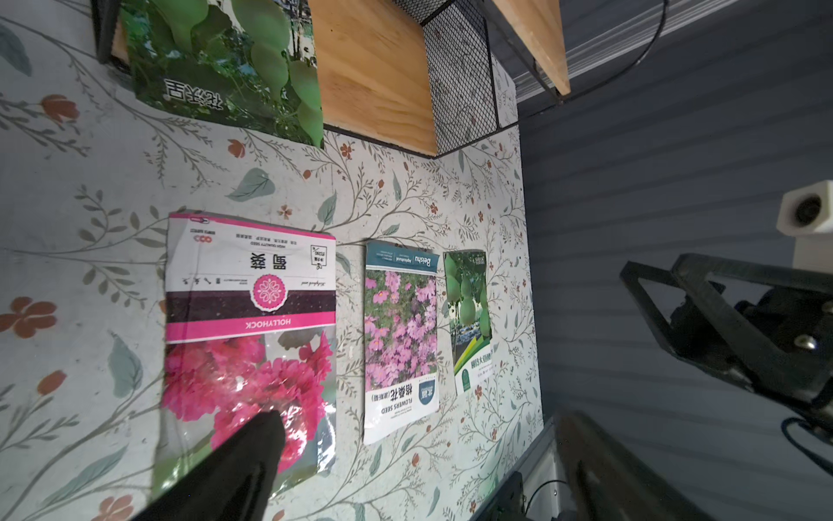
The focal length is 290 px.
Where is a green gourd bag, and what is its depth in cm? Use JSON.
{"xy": [224, 64], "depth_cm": 18.2}
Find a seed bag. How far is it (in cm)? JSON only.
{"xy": [250, 275], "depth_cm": 19.8}
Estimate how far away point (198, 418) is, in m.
0.170
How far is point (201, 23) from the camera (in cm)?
17.6
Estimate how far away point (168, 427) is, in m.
0.160
